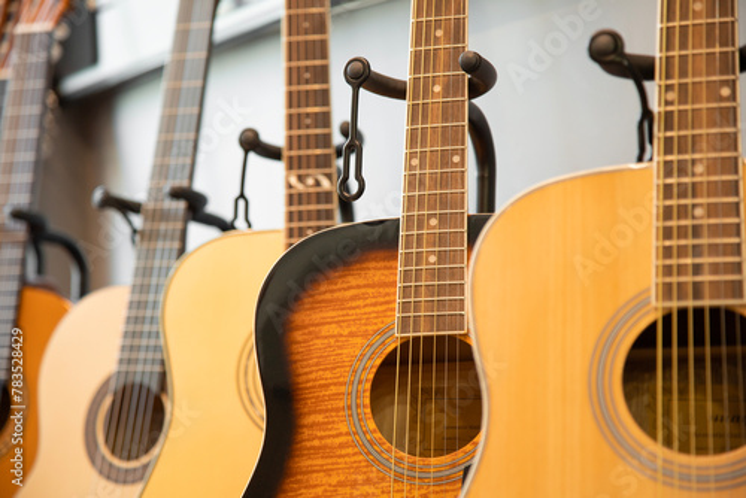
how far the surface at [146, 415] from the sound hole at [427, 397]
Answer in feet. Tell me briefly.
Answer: Best guess: 1.2 feet.
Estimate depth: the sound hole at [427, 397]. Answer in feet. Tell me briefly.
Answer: About 3.4 feet.
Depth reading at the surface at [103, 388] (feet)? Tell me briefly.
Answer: About 4.4 feet from the camera.
